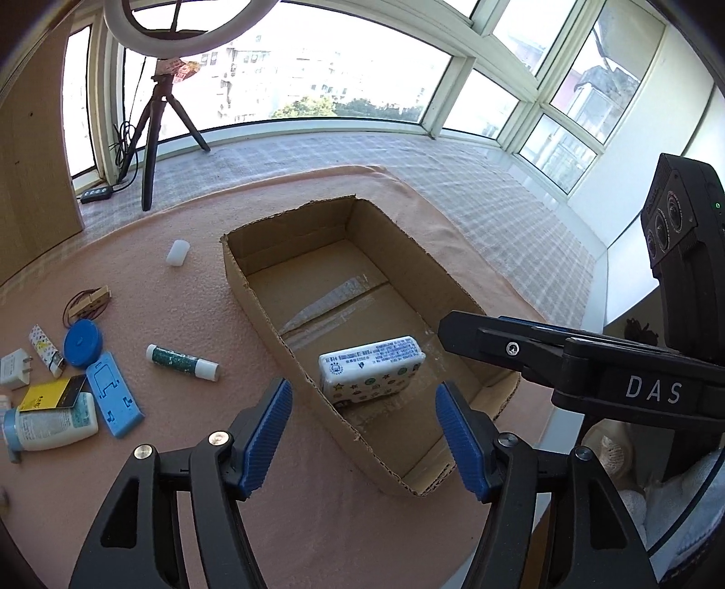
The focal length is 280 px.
Query: For this image, determine the depth of point (510,293). In cm, please. Leave out the unit.
Result: 40.1
Query: whats closer to the camera point (418,339) or point (194,135)
Result: point (418,339)
Query: Estimate the camera's range to point (350,204). In cm, please. Leave out the unit.
Result: 30.3
Query: Compute the depth of point (196,214) in camera coordinates. In cm, please. Leave out the unit.
Result: 30.1
Query: Point (384,301): less than 60 centimeters from camera? Return a boolean.
Result: true
Query: What is the distance between the camera and point (521,428), in cm? Leave out the unit.
Result: 26.6
